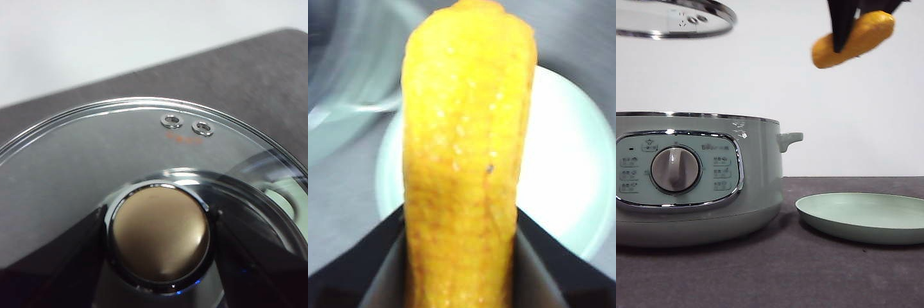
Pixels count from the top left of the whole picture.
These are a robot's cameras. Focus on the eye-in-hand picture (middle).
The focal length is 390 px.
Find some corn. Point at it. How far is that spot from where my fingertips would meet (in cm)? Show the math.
Where the fingertips would meet: pixel (457, 212), depth ≈ 13.4 cm
Corn: pixel (467, 163), depth ≈ 9.2 cm
Forward = object depth - fingertip depth = 9.2 - 13.4 = -4.2 cm
Right of the fingertips ≈ 0.2 cm
Down from the fingertips ≈ -2.0 cm
Total distance = √(forward² + right² + down²) = √((-4.2)² + 0.2² + (-2.0)²) = 4.7 cm
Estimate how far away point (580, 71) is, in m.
0.355
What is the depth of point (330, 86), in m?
0.227
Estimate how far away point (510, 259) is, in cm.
10.5
